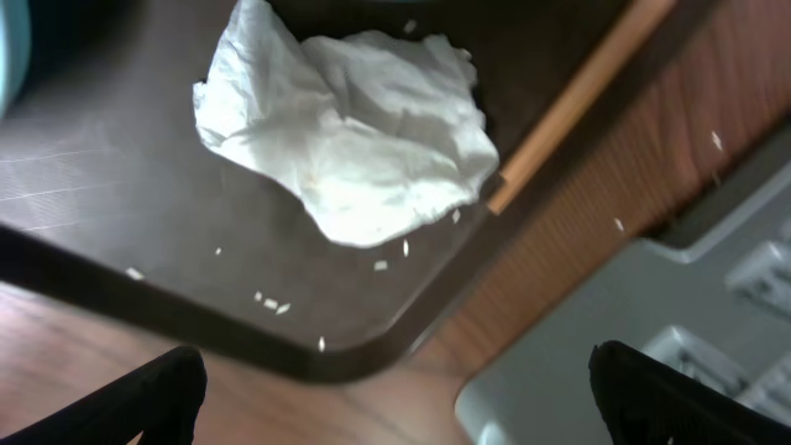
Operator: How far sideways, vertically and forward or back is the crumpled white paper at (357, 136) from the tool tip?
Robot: Shift 1.5 cm to the left, 3.4 cm up and 8.3 cm forward.
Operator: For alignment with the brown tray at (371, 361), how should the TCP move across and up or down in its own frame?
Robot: Aligning the claw with the brown tray at (371, 361) in the gripper's frame takes 1.4 cm to the left and 8.9 cm down.
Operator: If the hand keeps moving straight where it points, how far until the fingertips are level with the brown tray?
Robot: 9.0 cm along the approach axis.
